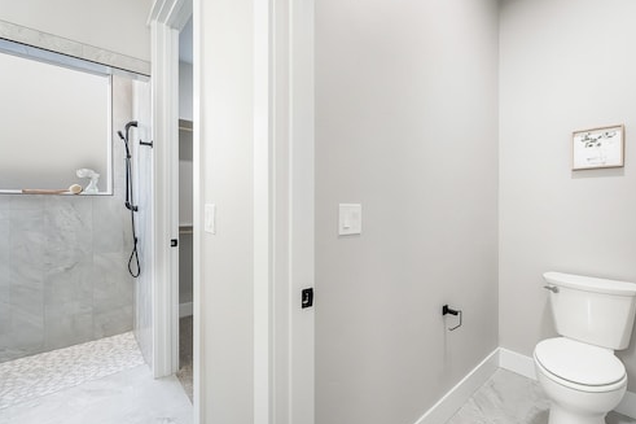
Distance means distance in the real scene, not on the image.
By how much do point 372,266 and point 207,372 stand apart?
0.82 m

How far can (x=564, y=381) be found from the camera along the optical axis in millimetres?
1156

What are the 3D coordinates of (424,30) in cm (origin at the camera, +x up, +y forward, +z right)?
(87, 136, 52)

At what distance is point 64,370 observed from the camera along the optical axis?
7.62 ft

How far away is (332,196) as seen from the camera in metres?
1.01

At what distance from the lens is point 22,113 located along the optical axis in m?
2.63

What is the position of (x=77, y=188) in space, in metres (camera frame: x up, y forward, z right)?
(0.19, 2.64, -1.91)

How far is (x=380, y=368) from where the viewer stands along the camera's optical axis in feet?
3.92

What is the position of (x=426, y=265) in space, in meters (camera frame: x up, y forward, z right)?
(-0.26, 1.41, 0.54)

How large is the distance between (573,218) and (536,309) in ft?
2.09

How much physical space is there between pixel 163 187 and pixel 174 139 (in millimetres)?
329

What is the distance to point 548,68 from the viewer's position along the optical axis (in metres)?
1.72

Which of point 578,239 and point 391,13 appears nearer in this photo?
point 391,13

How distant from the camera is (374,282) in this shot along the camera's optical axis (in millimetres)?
1157

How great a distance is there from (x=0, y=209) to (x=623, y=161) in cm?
411

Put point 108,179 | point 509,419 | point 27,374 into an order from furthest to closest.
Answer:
point 108,179 → point 27,374 → point 509,419

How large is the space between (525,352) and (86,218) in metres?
3.57

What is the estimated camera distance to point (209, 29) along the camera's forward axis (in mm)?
1262

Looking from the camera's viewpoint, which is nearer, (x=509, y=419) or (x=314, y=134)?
(x=314, y=134)

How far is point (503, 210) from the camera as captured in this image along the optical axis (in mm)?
1967

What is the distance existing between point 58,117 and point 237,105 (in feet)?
8.44

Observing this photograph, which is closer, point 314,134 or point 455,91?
point 314,134

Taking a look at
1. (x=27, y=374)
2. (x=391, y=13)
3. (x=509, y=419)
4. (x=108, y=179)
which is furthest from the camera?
(x=108, y=179)
